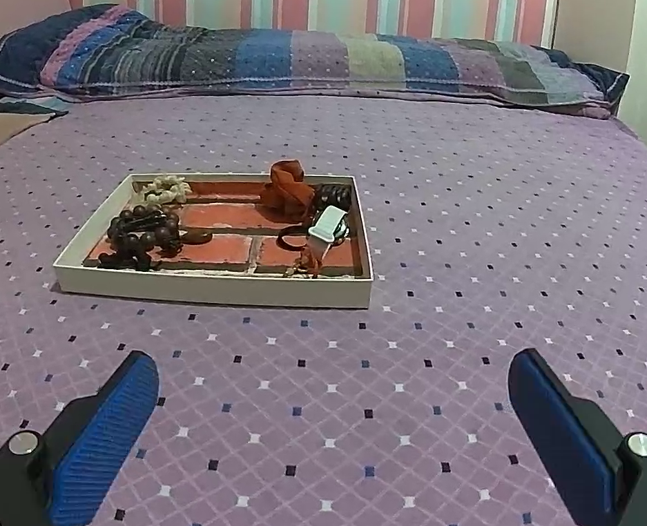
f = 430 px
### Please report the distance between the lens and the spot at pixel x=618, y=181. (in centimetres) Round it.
about 73cm

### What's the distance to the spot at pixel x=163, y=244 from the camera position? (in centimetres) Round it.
about 46cm

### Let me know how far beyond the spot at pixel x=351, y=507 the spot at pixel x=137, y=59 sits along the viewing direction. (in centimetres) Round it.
about 87cm

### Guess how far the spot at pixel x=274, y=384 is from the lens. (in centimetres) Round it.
about 33cm

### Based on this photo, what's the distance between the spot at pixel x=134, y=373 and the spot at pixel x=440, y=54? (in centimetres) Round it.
about 131cm

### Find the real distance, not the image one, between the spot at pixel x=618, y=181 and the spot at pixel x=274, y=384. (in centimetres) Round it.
about 81cm

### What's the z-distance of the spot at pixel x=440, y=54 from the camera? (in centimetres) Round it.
about 115cm

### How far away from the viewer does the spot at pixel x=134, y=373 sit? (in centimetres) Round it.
about 10cm

